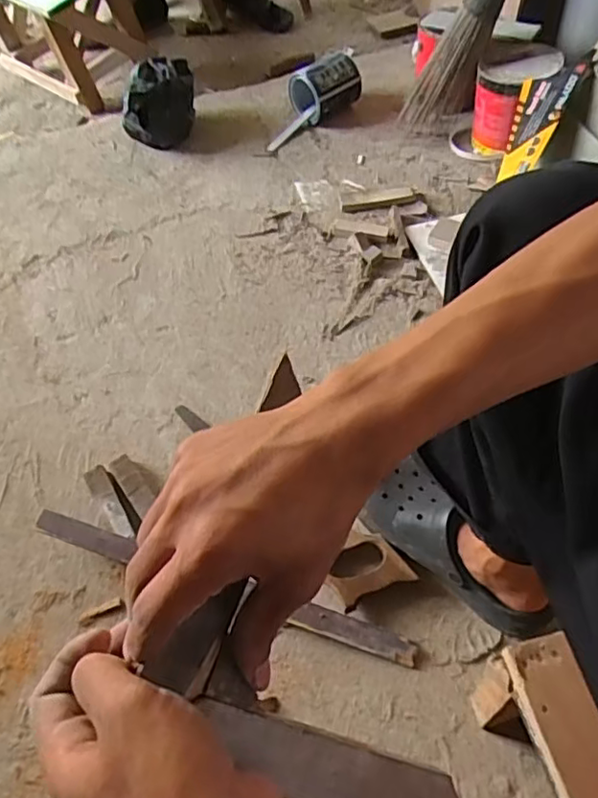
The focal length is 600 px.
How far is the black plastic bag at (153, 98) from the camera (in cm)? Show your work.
Edge pixels: (160, 56), (160, 150)
Physical span ≈ 20.4 cm
Span in pixels = 150 - 56 = 94 px
Distance from the camera = focal length * physical span / span in pixels = 600 * 20.4 / 94 = 130.2 cm
